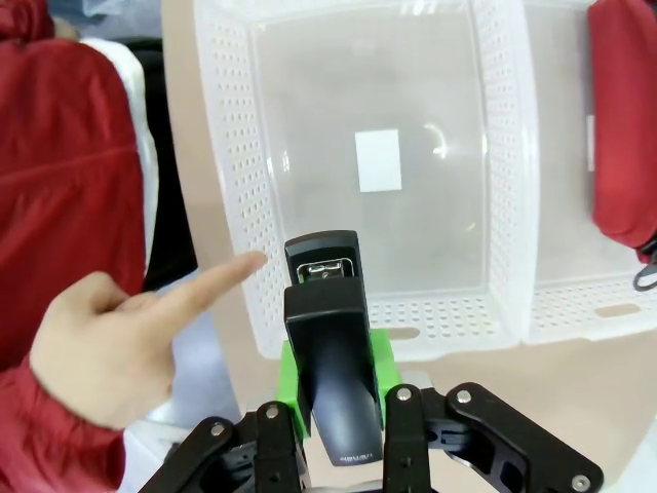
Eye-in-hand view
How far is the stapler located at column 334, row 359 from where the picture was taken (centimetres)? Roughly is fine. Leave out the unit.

12

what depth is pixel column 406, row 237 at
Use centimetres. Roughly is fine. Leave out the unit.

32

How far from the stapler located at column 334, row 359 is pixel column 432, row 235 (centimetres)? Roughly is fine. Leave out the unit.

22

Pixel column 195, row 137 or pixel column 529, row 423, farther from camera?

pixel column 195, row 137

